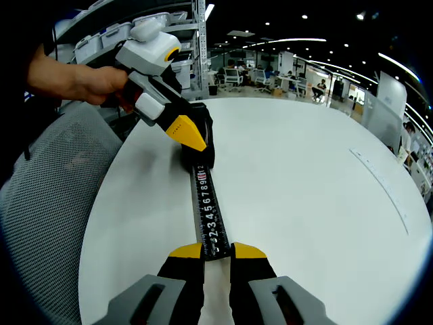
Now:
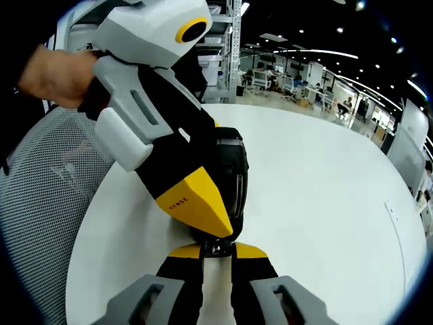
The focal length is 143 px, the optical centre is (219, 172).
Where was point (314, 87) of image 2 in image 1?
[286, 75]
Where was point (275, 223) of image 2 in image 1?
[241, 159]
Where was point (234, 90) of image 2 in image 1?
[206, 89]
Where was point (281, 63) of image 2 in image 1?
[251, 57]
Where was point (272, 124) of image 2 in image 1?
[238, 107]
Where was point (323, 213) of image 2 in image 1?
[280, 153]
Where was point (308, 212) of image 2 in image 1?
[267, 153]
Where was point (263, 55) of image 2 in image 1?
[233, 51]
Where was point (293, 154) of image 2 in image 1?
[254, 123]
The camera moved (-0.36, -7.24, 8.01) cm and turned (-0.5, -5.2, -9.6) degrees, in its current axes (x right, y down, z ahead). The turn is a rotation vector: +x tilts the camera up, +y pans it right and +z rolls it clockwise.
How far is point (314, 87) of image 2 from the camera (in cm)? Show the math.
Same point in image 1: (286, 75)
Lens distortion: too large to triangulate
Depth by eye ≈ 350.1 cm
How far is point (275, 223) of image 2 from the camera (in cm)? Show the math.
Same point in image 1: (241, 159)
Lens distortion: too large to triangulate
Depth by eye ≈ 14.6 cm
